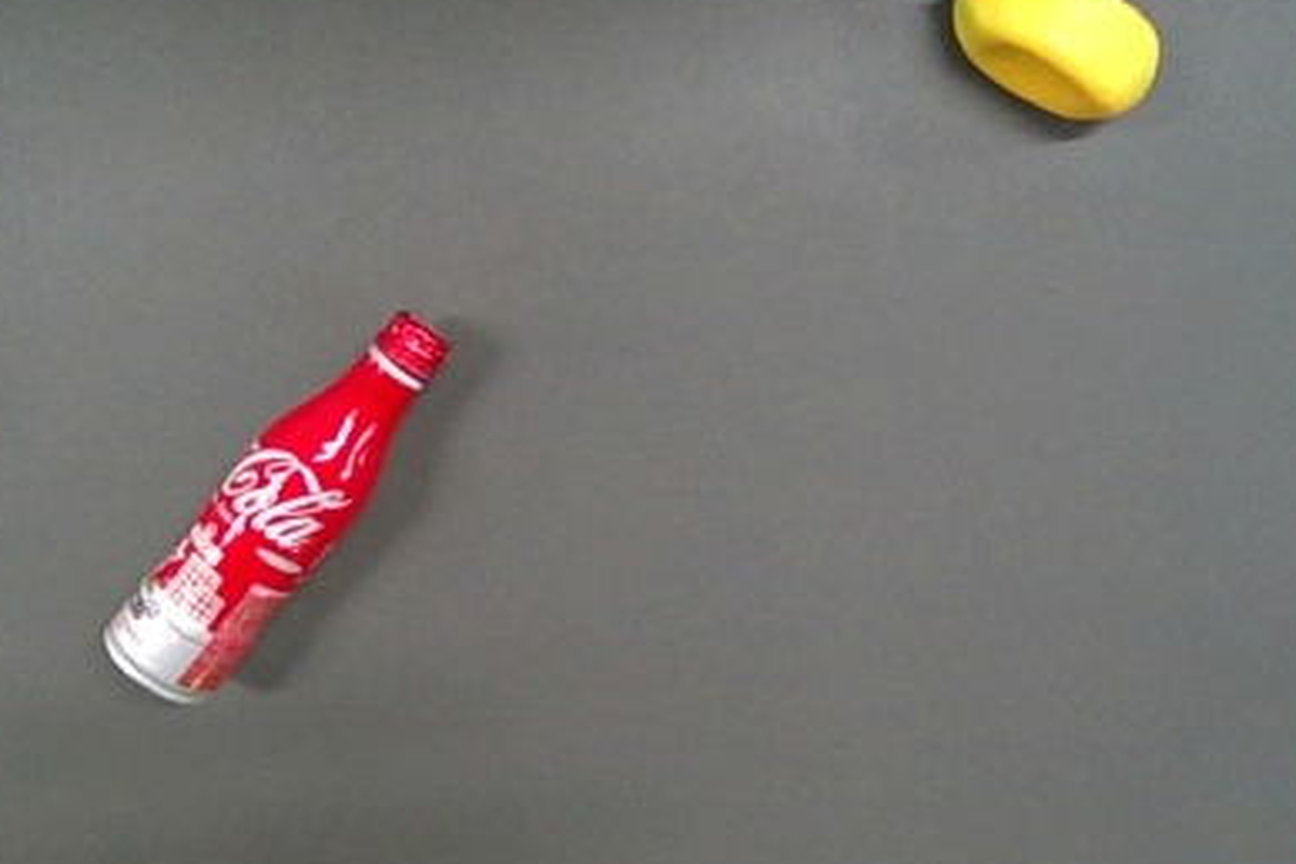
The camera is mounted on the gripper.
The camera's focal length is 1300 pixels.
The bottle at pixel (299, 490) — real length? (in cm) Digits only.
18.7
How wide does the bottle at pixel (299, 490) measure? (in cm) Digits only.
4.9
